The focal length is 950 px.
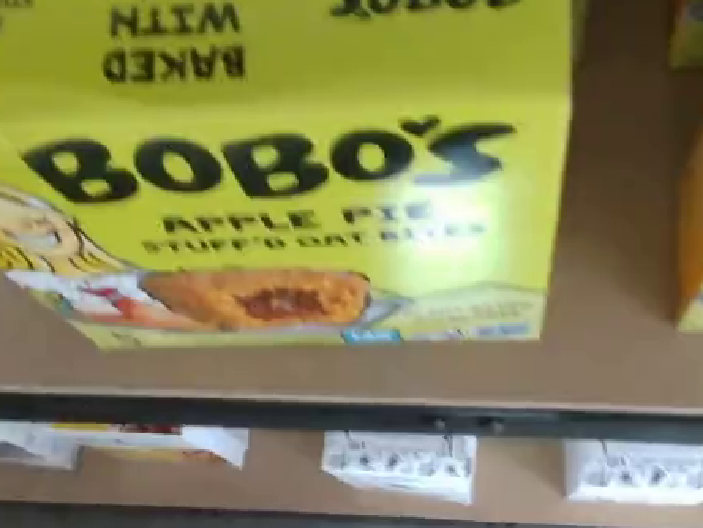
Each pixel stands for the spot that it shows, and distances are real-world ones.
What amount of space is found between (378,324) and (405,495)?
678 millimetres

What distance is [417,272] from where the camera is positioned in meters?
0.261

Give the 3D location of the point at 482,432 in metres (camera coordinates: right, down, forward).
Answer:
(0.047, 0.061, 0.339)

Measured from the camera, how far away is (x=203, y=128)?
0.195 metres

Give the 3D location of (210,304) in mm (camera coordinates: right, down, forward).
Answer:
(-42, 12, 284)

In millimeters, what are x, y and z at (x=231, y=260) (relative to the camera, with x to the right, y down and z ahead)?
(-32, -1, 252)

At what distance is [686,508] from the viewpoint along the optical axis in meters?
0.899

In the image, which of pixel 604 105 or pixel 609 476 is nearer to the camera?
pixel 604 105

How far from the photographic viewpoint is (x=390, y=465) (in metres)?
0.775

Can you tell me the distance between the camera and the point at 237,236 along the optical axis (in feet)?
0.781

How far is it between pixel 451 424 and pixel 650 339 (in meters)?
0.076

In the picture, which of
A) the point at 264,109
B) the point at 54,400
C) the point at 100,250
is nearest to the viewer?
the point at 264,109

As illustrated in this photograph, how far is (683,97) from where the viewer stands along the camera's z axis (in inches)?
13.26

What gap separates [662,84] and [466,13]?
0.584 feet

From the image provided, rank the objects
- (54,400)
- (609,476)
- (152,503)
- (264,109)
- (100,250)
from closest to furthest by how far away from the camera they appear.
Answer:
1. (264,109)
2. (100,250)
3. (54,400)
4. (609,476)
5. (152,503)

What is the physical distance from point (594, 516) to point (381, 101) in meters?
0.813

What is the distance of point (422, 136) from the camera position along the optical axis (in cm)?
19.5

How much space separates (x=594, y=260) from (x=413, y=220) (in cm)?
11.6

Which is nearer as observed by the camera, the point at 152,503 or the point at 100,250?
the point at 100,250

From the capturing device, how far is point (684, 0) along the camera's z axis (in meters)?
0.307

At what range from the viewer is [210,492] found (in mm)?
981

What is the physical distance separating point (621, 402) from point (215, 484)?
2.415ft

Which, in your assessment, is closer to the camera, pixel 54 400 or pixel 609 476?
pixel 54 400
